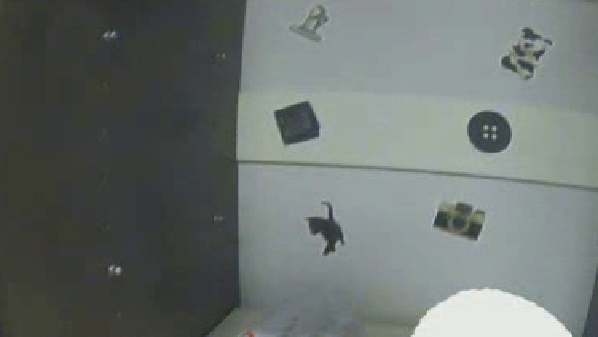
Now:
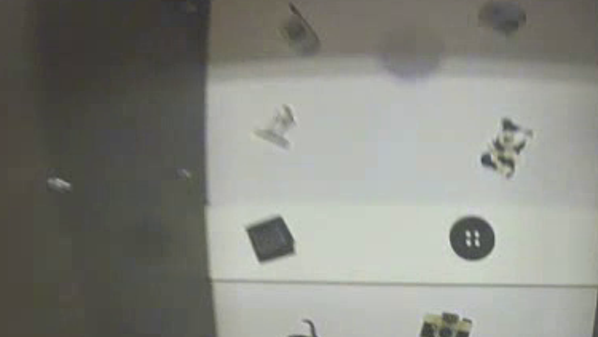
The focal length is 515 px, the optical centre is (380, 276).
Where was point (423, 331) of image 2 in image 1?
[437, 219]
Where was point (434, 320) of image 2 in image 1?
[448, 209]
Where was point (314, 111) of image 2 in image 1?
[347, 11]
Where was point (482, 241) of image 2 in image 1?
[499, 136]
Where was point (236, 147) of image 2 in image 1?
[271, 40]
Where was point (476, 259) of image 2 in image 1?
[492, 152]
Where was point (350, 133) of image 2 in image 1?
[379, 33]
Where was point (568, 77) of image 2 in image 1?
out of view
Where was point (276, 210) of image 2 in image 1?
[305, 97]
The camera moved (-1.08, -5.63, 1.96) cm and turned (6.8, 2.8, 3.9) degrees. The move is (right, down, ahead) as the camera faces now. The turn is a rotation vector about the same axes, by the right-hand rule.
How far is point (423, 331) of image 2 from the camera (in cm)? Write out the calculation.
Match in image 1: (437, 219)
Lens distortion: too large to triangulate
Depth by eye ~ 43.7 cm
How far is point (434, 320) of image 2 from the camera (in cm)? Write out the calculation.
Match in image 1: (448, 209)
Lens distortion: too large to triangulate
Depth by eye ~ 43.4 cm
